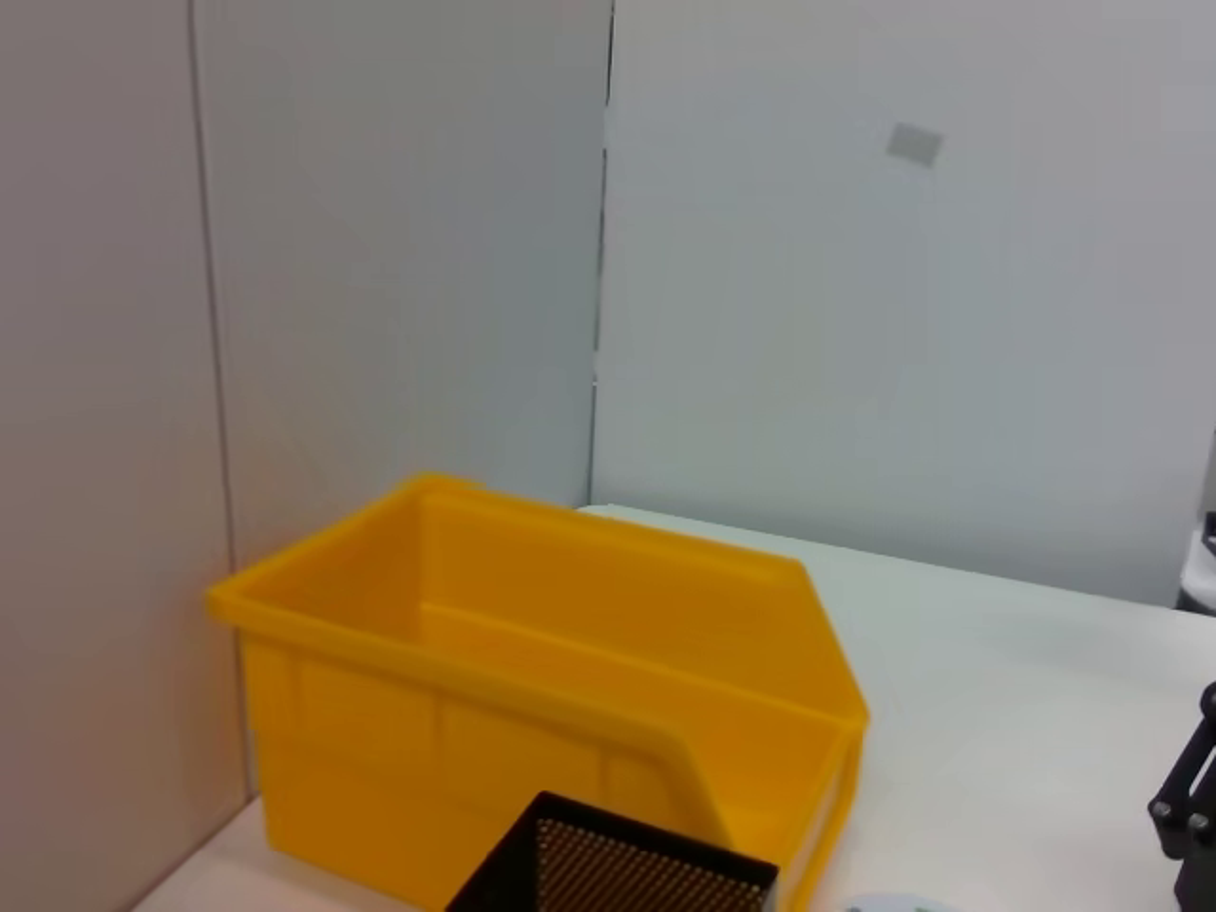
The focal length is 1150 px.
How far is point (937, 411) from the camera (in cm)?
75.6
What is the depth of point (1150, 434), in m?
0.73
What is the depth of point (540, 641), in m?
0.52
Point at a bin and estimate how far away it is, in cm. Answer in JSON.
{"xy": [411, 673], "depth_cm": 38.7}
